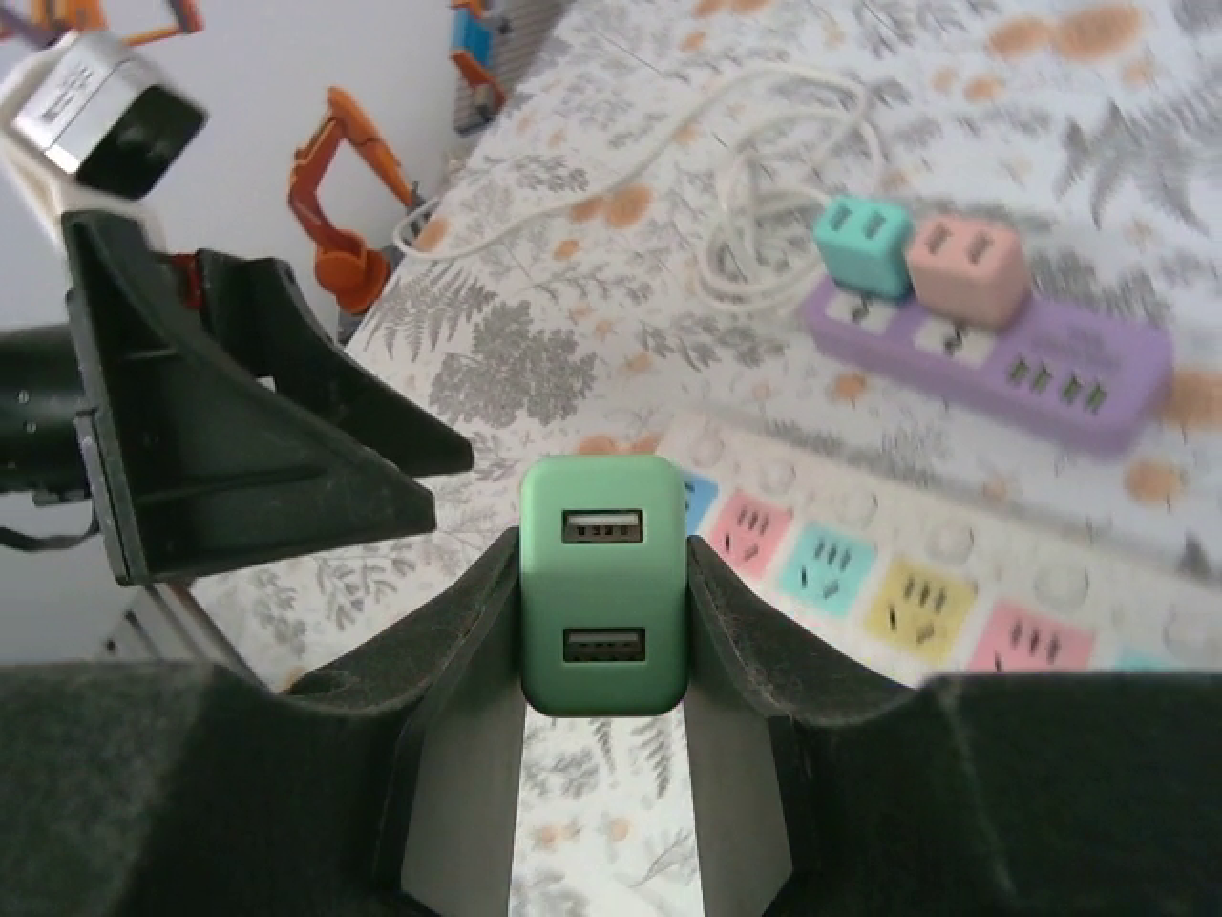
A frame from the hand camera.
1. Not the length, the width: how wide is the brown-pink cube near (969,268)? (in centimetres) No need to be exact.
5 centimetres
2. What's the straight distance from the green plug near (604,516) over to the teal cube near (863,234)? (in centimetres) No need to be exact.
27 centimetres
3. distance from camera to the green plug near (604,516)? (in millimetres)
120 millimetres
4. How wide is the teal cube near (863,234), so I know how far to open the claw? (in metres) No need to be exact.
0.04 metres
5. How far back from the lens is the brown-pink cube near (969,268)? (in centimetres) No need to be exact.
30 centimetres
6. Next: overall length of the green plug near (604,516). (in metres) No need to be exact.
0.04 metres
